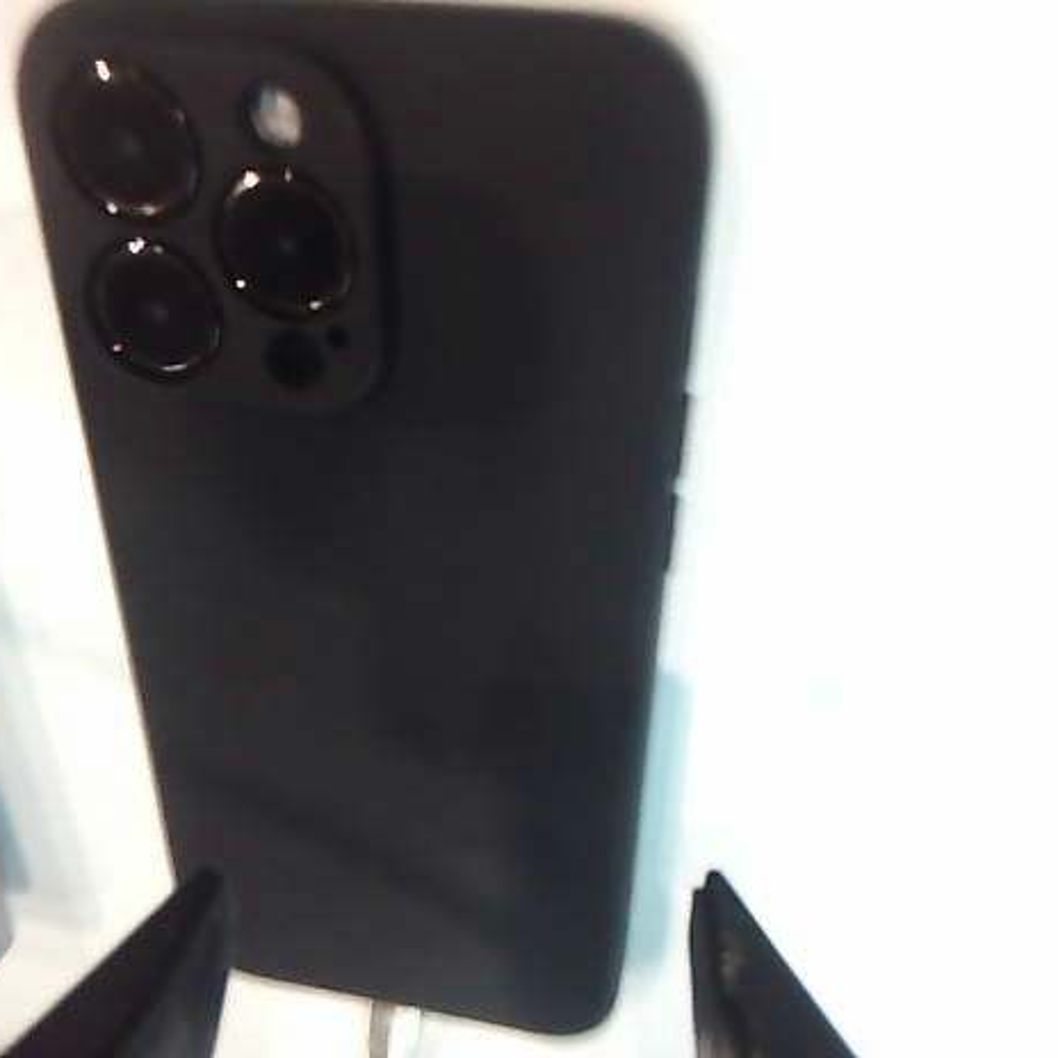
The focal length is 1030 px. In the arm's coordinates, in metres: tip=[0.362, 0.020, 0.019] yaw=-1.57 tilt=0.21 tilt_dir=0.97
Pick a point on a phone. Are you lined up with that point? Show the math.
Phone: at (395, 582)
Going straight down, the gripper lands at: (565, 644)
Error right in the image ≈ -0.022 m
Error up in the image ≈ 0.008 m
Image right, in the arm's axes = (cos(yaw), sin(yaw)) = (cos(-1.57), sin(-1.57)) = (0.001, -1.000)
Image up, in the arm's axes = (-sin(yaw), cos(yaw)) = (1.000, 0.001)
Move = error right × image right + error up × image up = -0.022 × (0.001, -1.000) + 0.008 × (1.000, 0.001) = (0.008, 0.022) m
Goal = tip + move = (0.362, 0.020) + (0.008, 0.022) = (0.370, 0.042) m
Length of the move = √(0.008² + 0.022²) = 0.023 m
Lined up (within 0.02 m)? 0.023 ≥ 0.02, so no
